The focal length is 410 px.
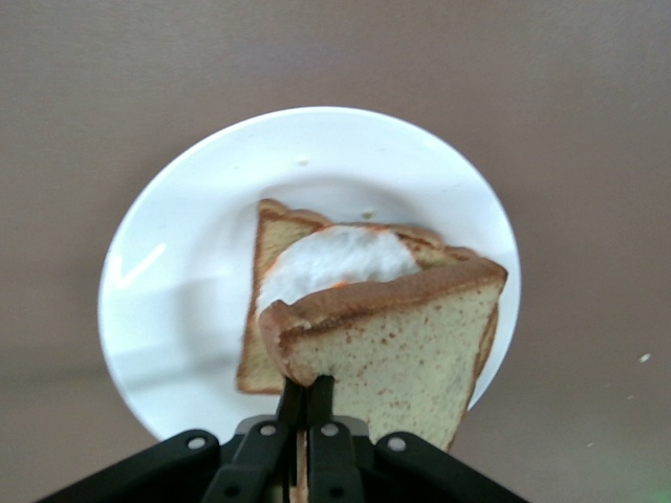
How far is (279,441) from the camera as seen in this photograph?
0.113 metres

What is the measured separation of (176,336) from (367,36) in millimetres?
188

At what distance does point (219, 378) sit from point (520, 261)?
0.666ft

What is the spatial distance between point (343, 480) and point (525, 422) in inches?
10.94

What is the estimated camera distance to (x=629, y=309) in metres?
0.295

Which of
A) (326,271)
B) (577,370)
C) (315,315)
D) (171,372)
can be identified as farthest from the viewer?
(577,370)

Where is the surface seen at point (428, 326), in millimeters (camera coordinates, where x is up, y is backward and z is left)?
(-31, -170, -38)

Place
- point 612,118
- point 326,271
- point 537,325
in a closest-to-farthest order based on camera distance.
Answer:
point 326,271, point 612,118, point 537,325

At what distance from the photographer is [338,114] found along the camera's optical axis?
18.2 centimetres

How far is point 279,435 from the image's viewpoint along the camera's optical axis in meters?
0.115

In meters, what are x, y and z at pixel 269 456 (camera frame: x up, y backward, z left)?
(-0.053, -0.106, 0.018)

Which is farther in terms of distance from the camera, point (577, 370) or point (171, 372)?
point (577, 370)

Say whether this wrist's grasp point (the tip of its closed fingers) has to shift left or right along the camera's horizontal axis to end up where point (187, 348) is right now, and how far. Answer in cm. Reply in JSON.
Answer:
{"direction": "left", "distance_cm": 7.2}

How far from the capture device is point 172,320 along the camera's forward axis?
0.215 metres

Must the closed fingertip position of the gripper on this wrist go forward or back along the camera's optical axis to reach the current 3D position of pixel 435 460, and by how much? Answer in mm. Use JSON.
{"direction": "back", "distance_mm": 61}

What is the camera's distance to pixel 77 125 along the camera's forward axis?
20.0 centimetres

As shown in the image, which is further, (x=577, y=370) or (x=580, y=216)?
(x=577, y=370)

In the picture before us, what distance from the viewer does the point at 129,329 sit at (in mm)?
204

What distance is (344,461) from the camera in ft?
0.331

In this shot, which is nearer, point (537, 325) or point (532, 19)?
point (532, 19)

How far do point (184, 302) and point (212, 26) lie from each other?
0.140m

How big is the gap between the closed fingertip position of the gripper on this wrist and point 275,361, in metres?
0.029

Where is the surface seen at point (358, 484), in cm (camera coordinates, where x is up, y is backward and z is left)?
(-5.1, -9.0, -0.4)

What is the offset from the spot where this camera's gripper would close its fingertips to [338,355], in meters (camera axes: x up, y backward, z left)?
(0.022, 0.014, -0.011)

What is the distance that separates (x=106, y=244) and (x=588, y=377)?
13.65 inches

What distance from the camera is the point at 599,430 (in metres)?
0.330

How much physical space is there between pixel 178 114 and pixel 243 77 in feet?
0.126
